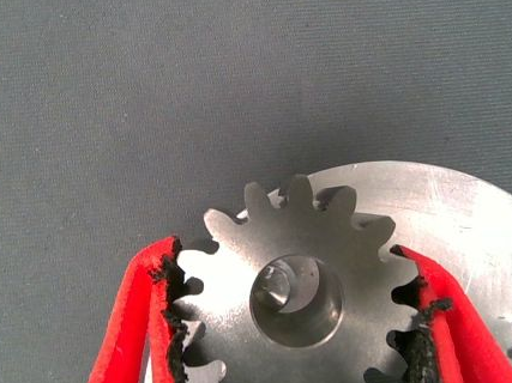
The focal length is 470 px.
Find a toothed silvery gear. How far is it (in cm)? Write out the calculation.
Location: (295, 308)
Edges: (188, 296), (407, 307)
Size in pixels = √((407 - 188)² + (307 - 296)²) = 219 px
Physical size ≈ 3.7 cm
Depth = focal length × physical size / size in pixels = 470 × 3.7 / 219 = 7.9 cm
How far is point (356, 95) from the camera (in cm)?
14.0
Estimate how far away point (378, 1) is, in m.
0.143
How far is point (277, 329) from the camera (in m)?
0.079
